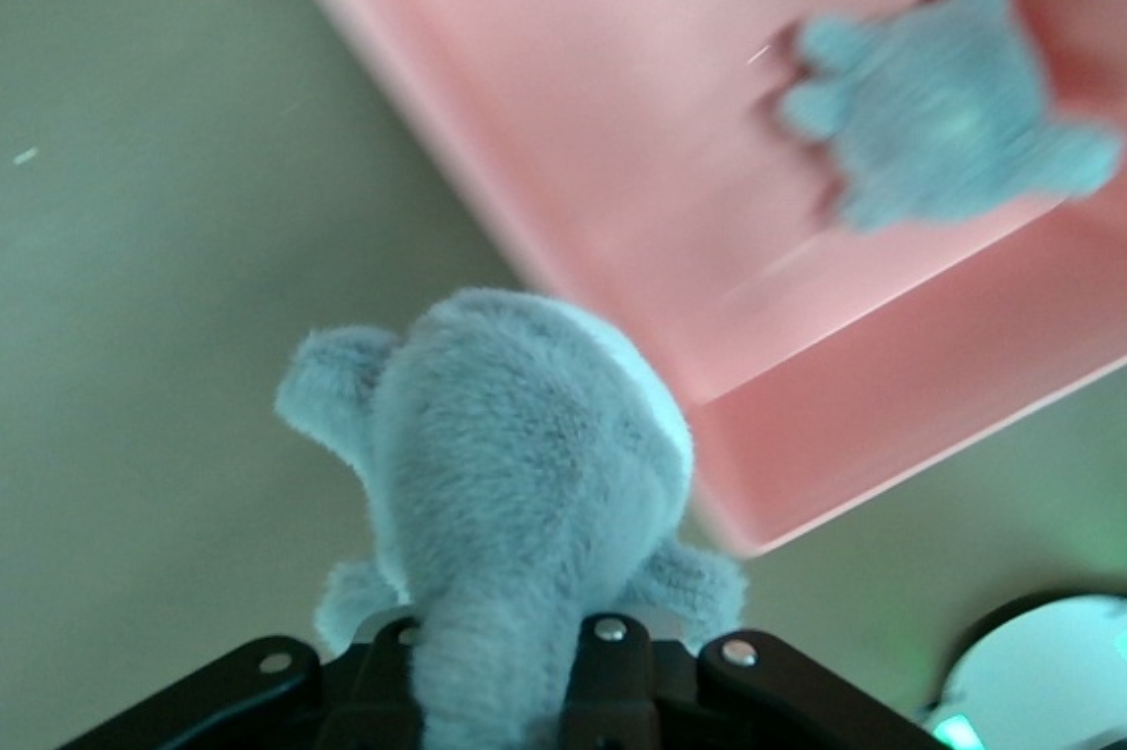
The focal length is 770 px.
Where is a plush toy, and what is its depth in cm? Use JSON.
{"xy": [518, 488], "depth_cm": 13.7}
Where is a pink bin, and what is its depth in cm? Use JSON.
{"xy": [537, 192], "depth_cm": 35.0}
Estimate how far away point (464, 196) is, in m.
0.347
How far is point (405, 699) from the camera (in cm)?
9.5
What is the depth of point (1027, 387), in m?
0.324
